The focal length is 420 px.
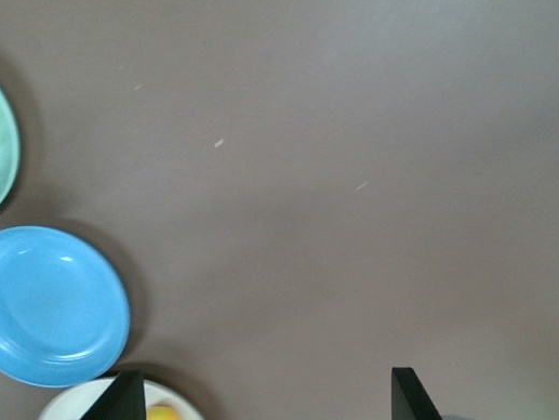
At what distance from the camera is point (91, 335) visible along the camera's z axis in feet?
1.627

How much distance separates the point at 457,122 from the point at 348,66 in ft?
0.417

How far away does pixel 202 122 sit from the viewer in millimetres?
447

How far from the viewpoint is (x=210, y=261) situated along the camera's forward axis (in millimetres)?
480

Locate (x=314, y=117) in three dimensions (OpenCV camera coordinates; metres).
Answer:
(0.036, -0.096, 0.438)

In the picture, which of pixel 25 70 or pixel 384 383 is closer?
pixel 25 70

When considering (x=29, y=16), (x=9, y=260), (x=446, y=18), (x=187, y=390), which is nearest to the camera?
(x=446, y=18)

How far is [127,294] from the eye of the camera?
19.35 inches

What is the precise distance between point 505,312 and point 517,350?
53 mm

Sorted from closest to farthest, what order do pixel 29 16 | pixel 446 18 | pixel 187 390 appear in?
pixel 446 18 → pixel 29 16 → pixel 187 390

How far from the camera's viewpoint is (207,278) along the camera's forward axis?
1.589ft

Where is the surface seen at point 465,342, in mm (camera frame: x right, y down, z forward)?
(220, 156, 479)

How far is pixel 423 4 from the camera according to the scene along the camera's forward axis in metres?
0.407

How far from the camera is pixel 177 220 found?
0.472m

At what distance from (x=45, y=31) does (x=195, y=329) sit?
1.169 feet

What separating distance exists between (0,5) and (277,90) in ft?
0.948

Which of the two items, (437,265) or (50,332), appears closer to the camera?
(437,265)

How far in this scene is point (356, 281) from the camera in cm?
47.4

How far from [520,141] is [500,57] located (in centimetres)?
8.8

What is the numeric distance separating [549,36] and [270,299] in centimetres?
39.9

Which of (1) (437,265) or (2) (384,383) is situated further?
(2) (384,383)

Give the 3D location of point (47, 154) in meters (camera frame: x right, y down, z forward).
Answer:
(-0.252, -0.060, 0.463)

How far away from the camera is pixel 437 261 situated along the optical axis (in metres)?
0.461
